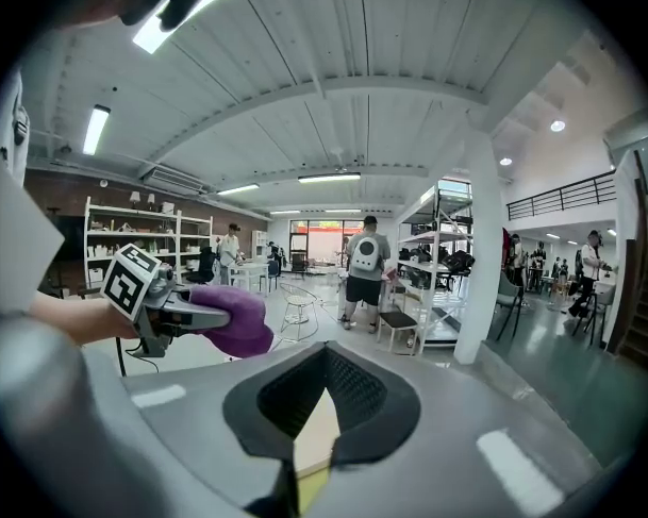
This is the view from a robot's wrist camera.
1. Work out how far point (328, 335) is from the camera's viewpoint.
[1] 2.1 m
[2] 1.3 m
1
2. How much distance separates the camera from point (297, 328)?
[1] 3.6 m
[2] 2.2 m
2
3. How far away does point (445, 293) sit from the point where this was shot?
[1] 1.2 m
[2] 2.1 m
2
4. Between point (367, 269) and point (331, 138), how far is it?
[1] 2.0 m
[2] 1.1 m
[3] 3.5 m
1
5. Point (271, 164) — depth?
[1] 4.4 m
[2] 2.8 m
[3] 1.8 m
2
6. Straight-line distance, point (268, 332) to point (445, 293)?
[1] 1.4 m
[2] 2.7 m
2
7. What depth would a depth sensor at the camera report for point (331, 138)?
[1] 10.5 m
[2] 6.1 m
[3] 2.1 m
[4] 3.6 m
3
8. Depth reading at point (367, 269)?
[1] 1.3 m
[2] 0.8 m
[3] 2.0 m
3
